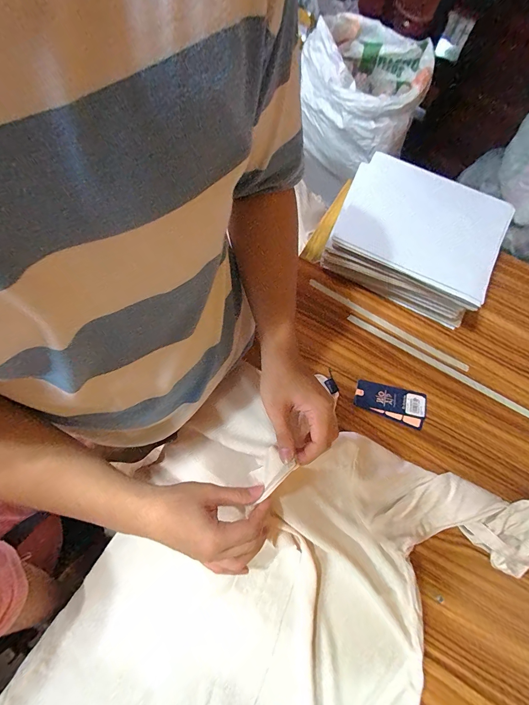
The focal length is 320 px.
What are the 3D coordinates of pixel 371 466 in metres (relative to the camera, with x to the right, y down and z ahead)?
(0.161, 0.171, 0.474)

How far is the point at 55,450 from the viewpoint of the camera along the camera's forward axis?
0.328 meters

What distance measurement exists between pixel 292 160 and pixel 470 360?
0.450 m

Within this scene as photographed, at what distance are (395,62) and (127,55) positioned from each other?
52.87 inches

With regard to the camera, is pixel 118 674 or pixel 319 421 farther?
pixel 118 674

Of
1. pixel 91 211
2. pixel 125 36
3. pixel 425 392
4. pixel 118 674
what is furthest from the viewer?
pixel 425 392

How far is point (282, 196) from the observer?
0.377 meters

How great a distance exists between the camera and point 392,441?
509 mm

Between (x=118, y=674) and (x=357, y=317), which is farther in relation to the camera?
(x=357, y=317)

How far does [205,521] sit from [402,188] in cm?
58.3

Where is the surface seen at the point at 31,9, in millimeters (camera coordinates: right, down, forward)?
(-92, -136, 128)

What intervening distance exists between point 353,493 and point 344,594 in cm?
13.3

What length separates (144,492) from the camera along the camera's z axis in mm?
342

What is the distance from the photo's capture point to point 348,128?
3.545ft

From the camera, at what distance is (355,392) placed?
20.99 inches

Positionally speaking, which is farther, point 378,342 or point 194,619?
point 378,342

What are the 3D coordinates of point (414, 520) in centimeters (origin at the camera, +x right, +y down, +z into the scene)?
(22.1, 24.8, 46.5)

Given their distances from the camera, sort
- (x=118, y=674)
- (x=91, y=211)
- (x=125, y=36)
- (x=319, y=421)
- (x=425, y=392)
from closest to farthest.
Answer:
(x=125, y=36) < (x=91, y=211) < (x=319, y=421) < (x=118, y=674) < (x=425, y=392)

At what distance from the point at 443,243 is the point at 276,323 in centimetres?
33.4

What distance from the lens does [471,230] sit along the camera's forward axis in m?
0.533

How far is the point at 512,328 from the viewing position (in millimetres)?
581

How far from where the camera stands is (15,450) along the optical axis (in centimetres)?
30.9

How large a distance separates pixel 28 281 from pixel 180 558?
435 millimetres
